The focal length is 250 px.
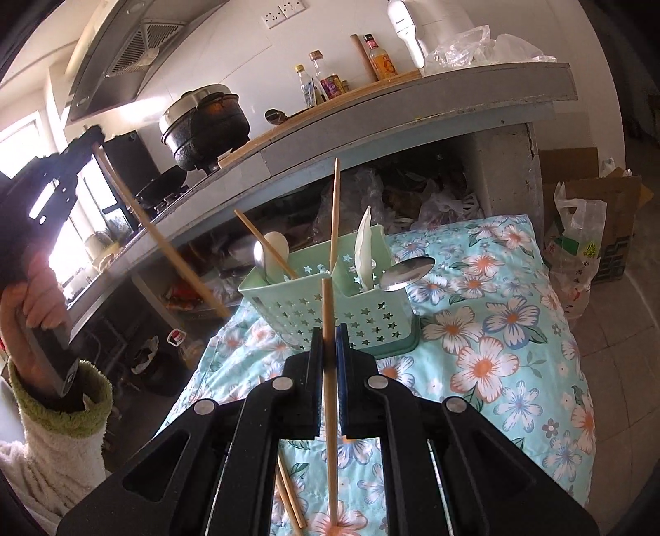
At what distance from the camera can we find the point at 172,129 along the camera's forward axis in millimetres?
549

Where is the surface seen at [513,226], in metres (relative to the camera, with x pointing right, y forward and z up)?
(0.326, 0.352, 0.080)

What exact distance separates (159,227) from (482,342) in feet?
2.587

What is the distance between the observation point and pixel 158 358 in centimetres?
108.7

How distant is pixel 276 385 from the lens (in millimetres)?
75

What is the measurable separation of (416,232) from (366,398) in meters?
0.471

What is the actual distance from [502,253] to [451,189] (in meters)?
0.363

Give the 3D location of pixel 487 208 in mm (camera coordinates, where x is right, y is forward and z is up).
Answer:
(336, 443, 136)

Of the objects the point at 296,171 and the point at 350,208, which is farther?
the point at 350,208

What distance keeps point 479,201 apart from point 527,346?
429 millimetres

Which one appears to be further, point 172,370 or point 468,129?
point 172,370

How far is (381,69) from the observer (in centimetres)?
61.7

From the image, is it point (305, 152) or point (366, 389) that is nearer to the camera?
point (366, 389)

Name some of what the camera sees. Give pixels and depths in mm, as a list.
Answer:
- basket (371, 319): 262 mm
- soft flowered cloth (494, 350): 208 mm
- upright chopstick (335, 214): 265 mm
- spoon (406, 270): 191 mm

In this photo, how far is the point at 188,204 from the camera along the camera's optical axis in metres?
0.537

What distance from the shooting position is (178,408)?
0.369 m

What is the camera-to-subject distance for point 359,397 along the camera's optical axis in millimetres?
72

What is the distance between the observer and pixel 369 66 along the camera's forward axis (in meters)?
0.654
